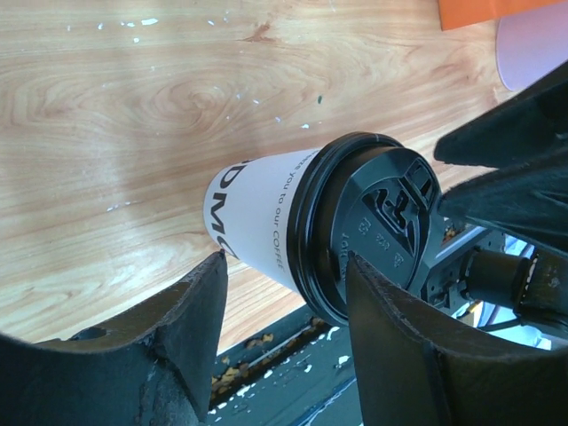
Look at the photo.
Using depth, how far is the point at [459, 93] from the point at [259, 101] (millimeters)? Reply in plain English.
The distance separating the point at [459, 93] and the point at [259, 101] is roughly 275 millimeters.
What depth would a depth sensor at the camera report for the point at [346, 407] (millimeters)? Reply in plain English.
Measured from the camera, the point at [346, 407] is 355 millimeters away.
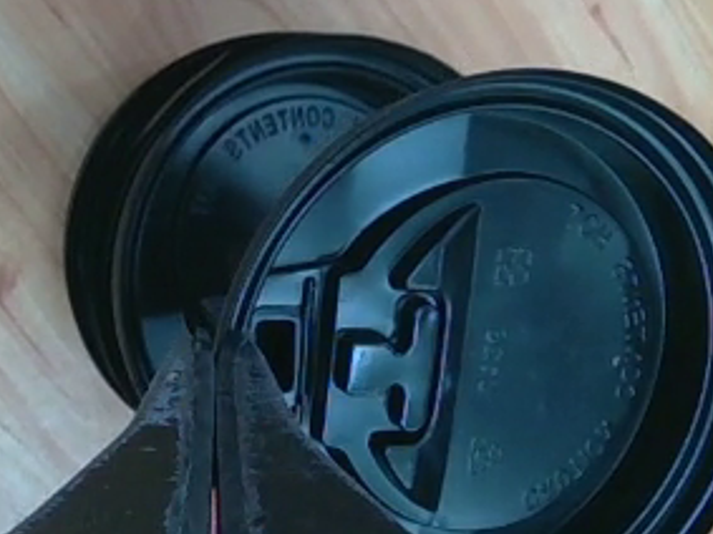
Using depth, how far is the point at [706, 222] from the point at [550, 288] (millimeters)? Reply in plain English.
The distance separating the point at [706, 222] and the point at [550, 288] is roughly 26 millimeters.
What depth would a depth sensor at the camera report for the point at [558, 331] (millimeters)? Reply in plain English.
Measured from the camera, the point at [558, 331] is 173 millimeters away.
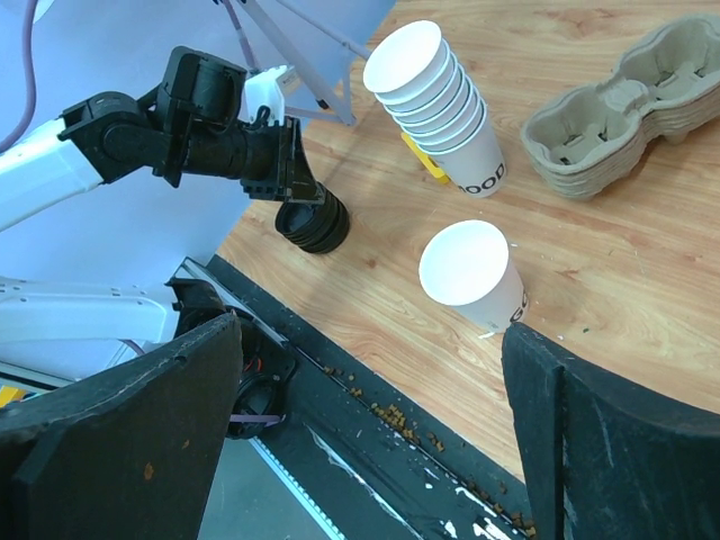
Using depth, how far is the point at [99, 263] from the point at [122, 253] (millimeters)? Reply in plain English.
The distance separating the point at [99, 263] and the point at [122, 253] is roughly 39 millimeters.
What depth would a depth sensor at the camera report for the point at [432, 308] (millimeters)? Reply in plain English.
Measured from the camera, the point at [432, 308] is 574 millimeters away.
